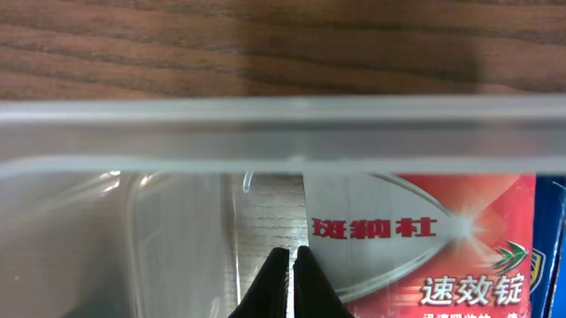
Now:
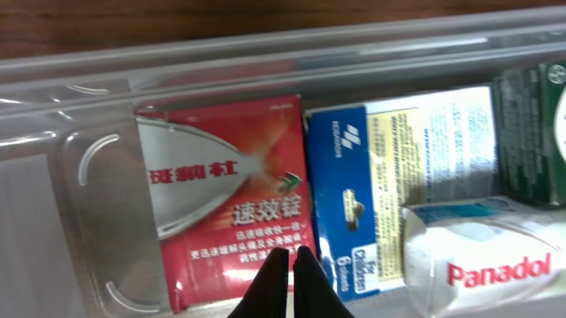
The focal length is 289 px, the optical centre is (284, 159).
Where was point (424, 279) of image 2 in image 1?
out of view
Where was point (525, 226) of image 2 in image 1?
out of view
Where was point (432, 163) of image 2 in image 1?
out of view
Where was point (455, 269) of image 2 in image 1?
out of view
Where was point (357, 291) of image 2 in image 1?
out of view
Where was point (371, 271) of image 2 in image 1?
out of view
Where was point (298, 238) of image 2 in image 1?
out of view
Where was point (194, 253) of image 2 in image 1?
out of view
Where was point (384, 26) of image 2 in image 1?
out of view
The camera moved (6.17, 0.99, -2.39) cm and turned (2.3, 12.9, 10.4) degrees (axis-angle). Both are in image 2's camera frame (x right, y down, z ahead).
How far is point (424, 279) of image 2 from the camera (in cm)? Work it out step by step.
Same point in image 1: out of view, so can't triangulate
Depth by eye ≈ 13.4 cm
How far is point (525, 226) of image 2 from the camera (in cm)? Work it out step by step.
Same point in image 1: out of view, so can't triangulate
Depth by eye ≈ 12.7 cm
